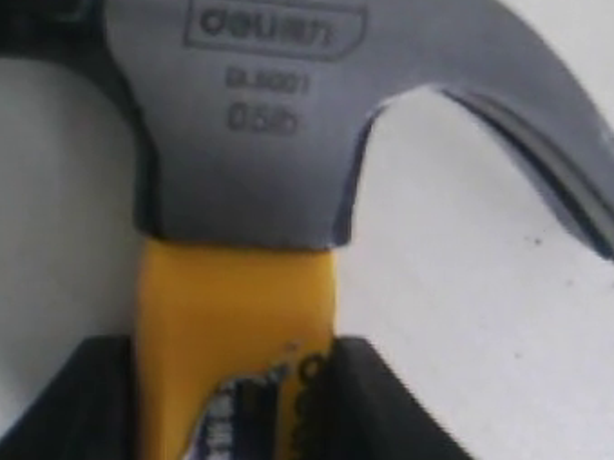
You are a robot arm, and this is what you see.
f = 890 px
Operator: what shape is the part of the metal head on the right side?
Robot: a curved, downward-bending claw
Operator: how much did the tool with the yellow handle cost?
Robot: can't tell from the photo
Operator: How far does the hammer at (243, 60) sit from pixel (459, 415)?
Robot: 72 mm
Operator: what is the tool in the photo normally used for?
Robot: driving and pulling nails
